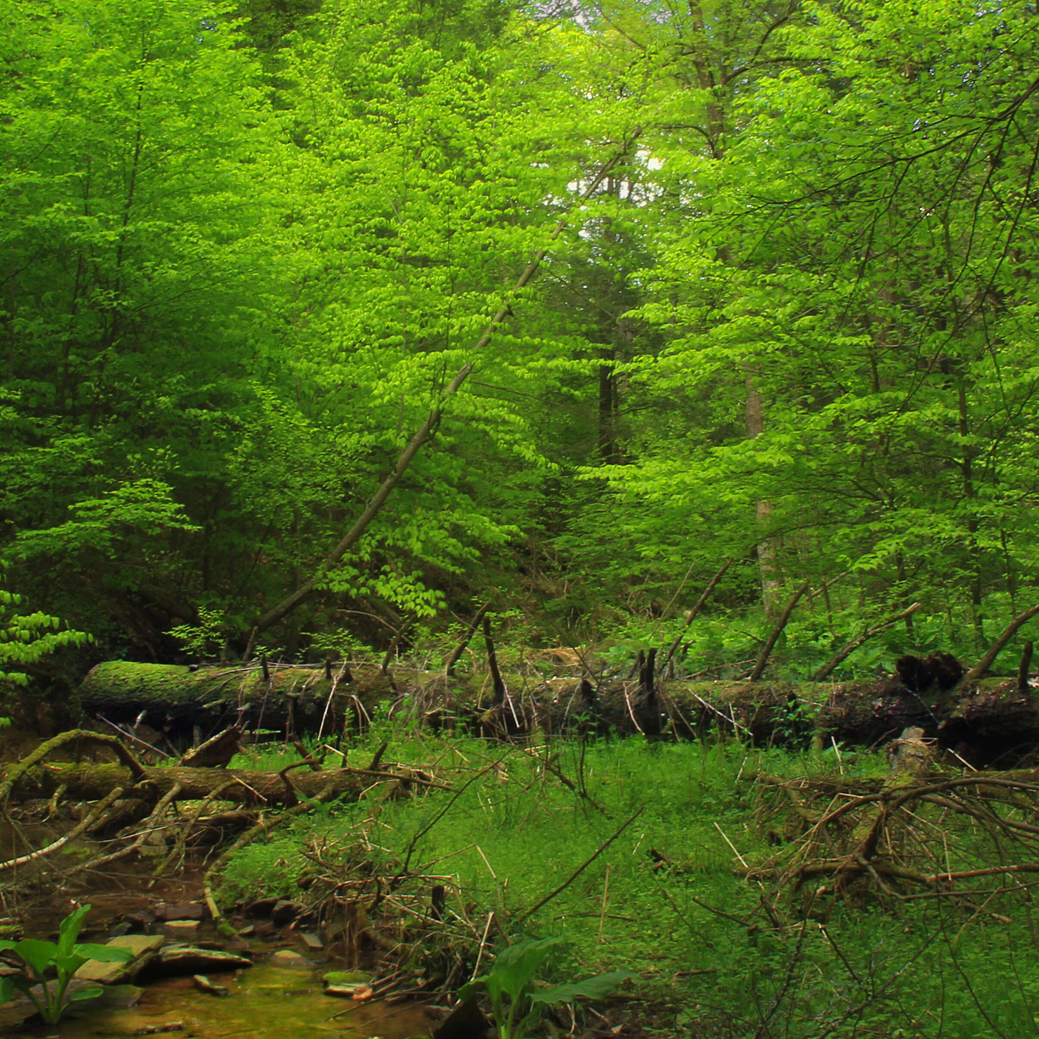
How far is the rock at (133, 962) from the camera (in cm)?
439.5
